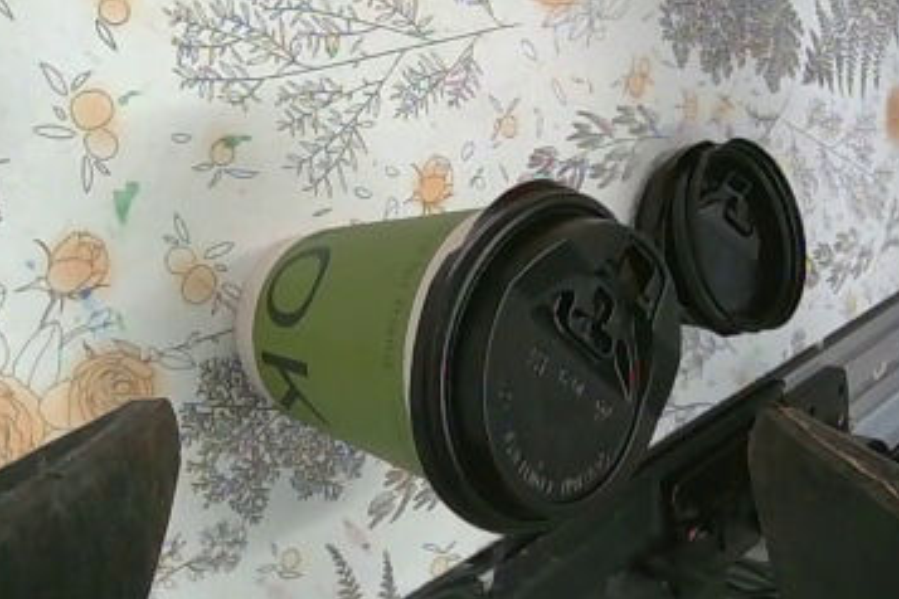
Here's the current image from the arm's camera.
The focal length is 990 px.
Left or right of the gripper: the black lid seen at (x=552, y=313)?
Right.
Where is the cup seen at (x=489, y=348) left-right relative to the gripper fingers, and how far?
5 mm to the right.
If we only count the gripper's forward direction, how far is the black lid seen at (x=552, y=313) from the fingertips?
Around 75 mm.
